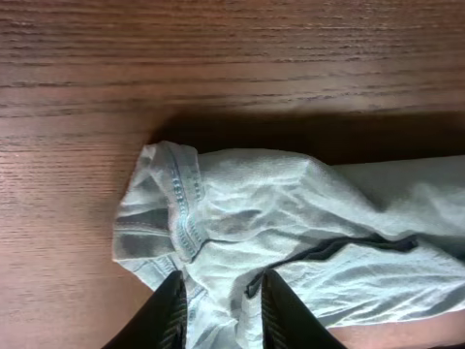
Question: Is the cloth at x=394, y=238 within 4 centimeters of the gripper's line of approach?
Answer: no

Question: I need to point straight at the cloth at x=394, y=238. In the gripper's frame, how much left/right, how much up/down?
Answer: 82 millimeters to the right / 22 millimeters down

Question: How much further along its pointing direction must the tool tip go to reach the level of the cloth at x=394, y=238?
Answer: 52 millimeters

